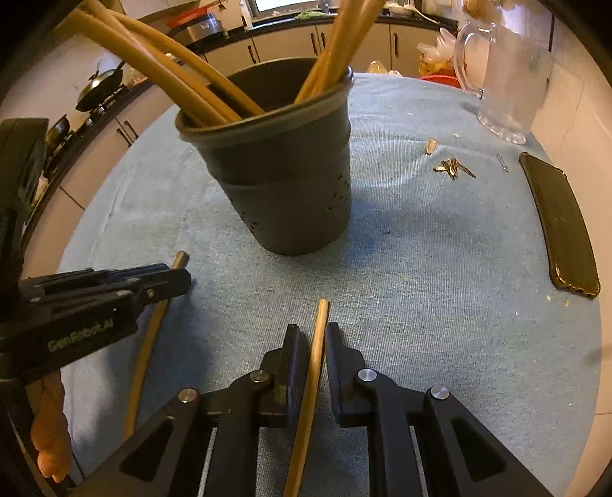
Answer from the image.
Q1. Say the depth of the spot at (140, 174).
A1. 9.7 inches.

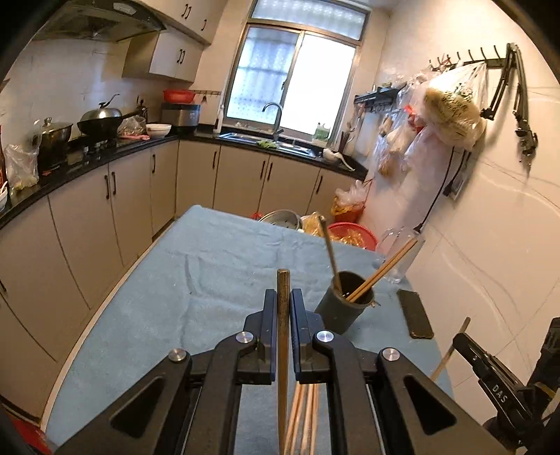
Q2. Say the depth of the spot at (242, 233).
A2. 22.4 inches.

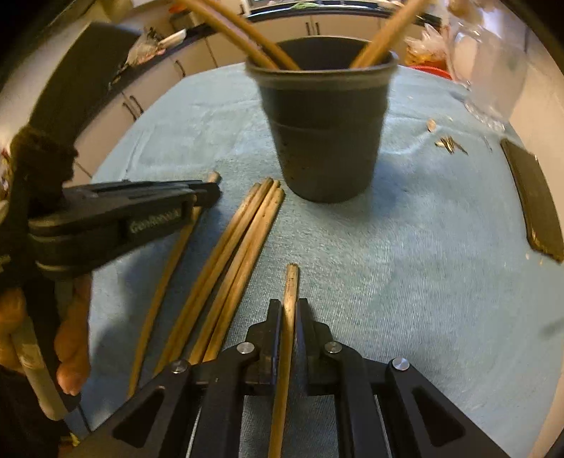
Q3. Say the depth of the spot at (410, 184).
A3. 5.9 inches.

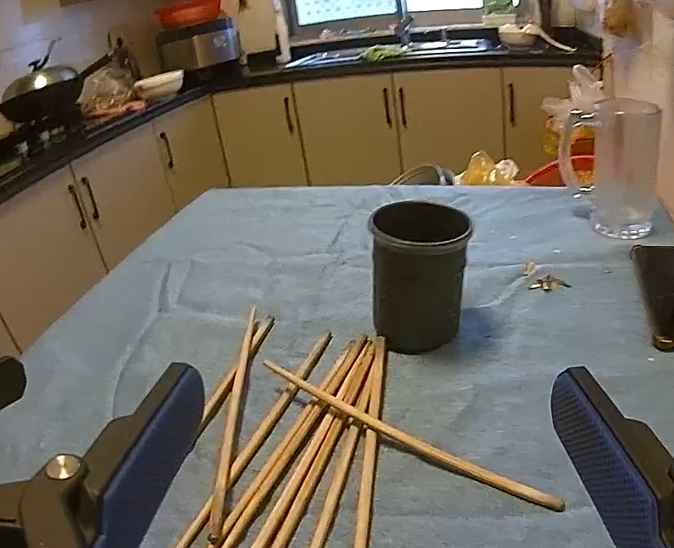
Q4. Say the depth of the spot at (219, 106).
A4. 68.4 inches.

